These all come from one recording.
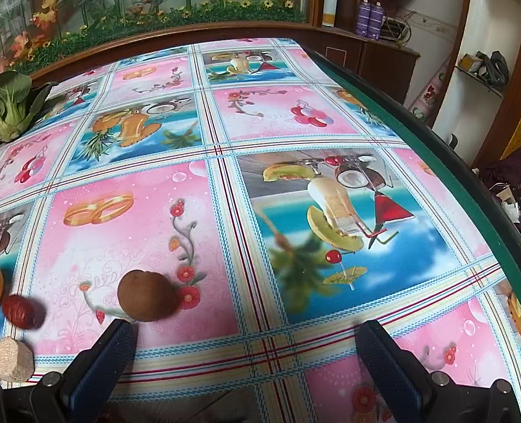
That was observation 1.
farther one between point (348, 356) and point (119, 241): Point (119, 241).
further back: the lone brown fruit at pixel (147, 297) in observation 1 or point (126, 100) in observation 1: Point (126, 100) in observation 1.
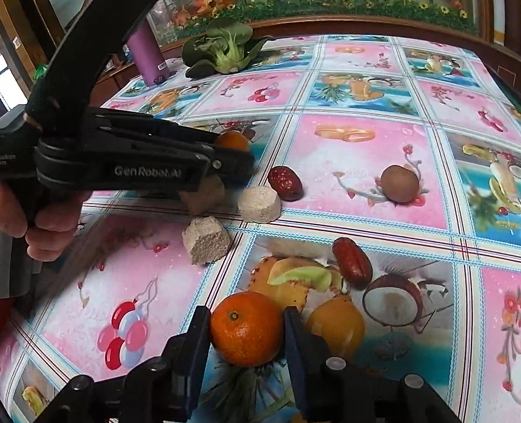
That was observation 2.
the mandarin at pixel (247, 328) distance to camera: 10 centimetres.
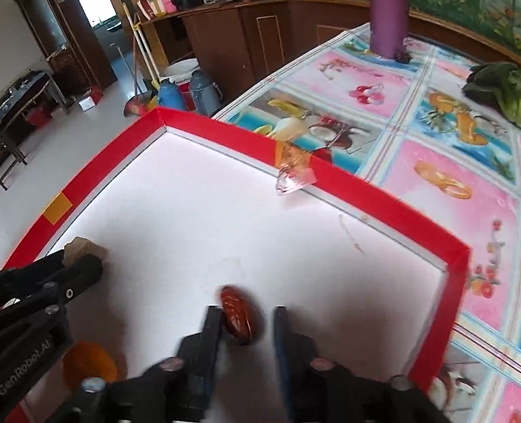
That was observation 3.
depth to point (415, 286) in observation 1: 13 centimetres.
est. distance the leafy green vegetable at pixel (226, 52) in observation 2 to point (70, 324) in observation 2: 43 centimetres.
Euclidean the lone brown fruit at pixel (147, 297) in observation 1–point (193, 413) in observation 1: 5 centimetres.
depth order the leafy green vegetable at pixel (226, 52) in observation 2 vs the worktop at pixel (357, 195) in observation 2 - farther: The leafy green vegetable.
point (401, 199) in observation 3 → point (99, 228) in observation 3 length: 22 centimetres.
